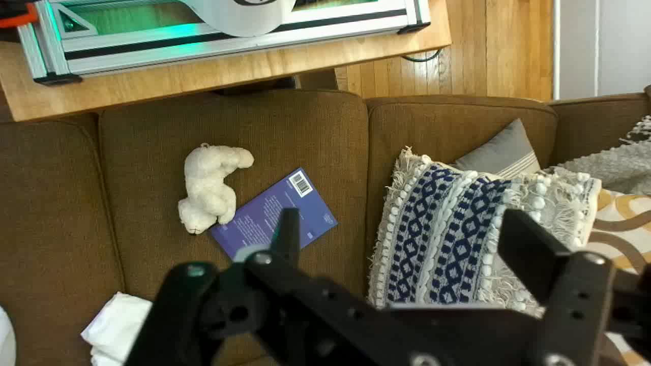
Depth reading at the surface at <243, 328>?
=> 116 millimeters
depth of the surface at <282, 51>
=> 665 millimeters
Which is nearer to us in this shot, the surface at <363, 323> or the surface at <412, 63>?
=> the surface at <363, 323>
